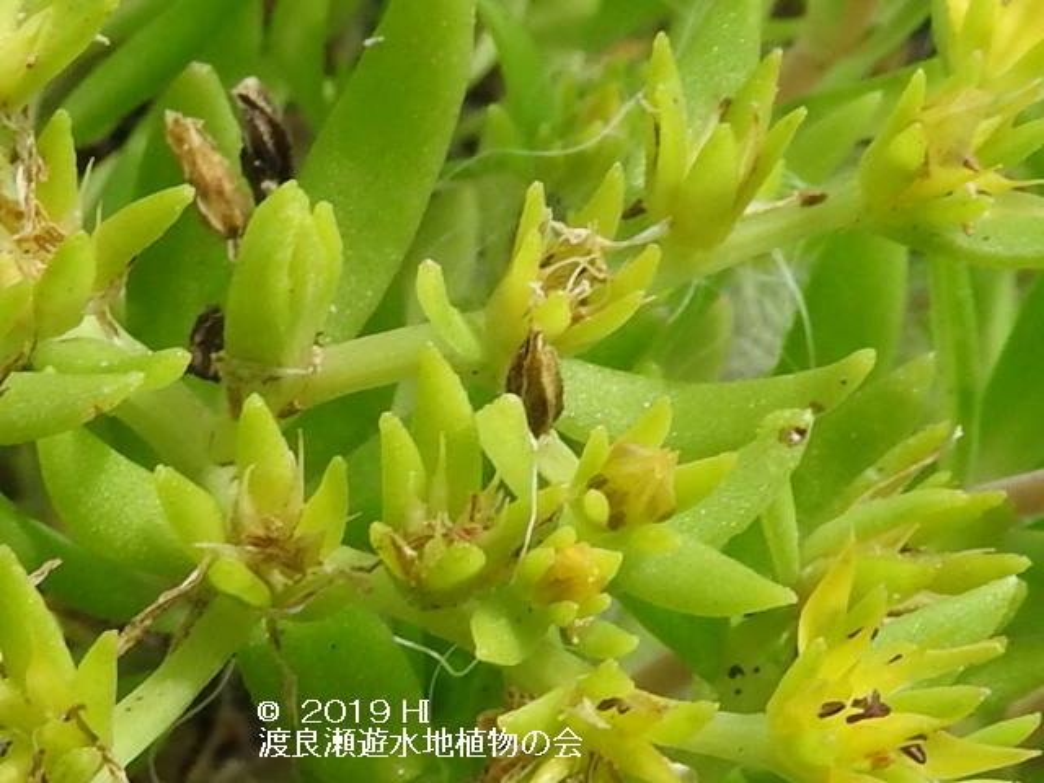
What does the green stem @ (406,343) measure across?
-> 2 millimetres
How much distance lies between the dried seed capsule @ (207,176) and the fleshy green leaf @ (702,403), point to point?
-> 20 millimetres
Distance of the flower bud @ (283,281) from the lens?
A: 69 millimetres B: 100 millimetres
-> A
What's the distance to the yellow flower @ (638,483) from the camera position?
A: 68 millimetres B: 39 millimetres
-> A
